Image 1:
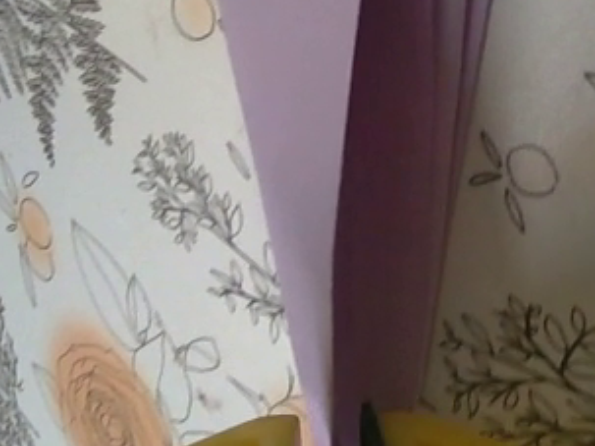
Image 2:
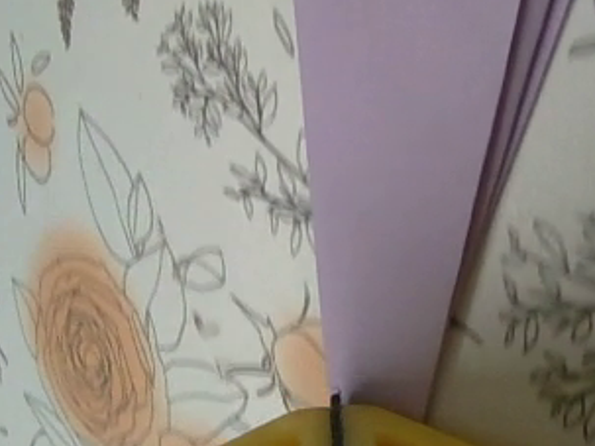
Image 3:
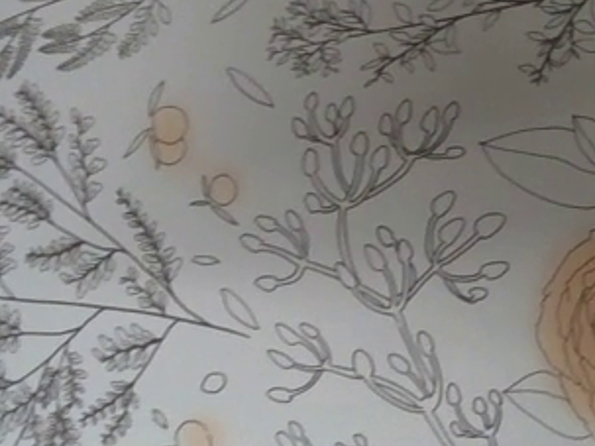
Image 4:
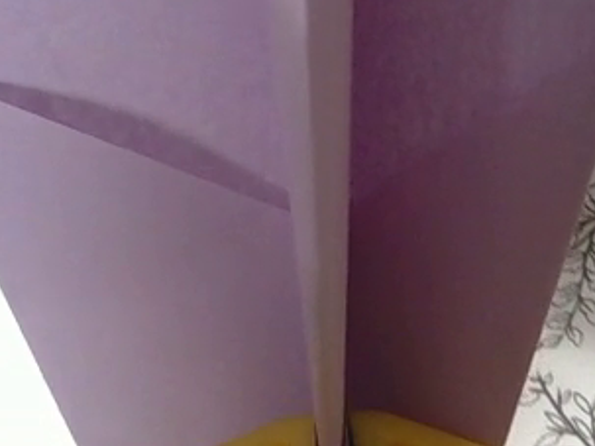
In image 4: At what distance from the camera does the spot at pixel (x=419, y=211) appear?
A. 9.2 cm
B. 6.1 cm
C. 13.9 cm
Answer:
A.
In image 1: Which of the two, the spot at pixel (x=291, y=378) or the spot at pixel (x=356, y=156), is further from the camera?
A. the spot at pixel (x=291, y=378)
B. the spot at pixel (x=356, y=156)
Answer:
A.
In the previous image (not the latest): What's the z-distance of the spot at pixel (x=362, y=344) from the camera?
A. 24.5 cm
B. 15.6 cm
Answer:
B.
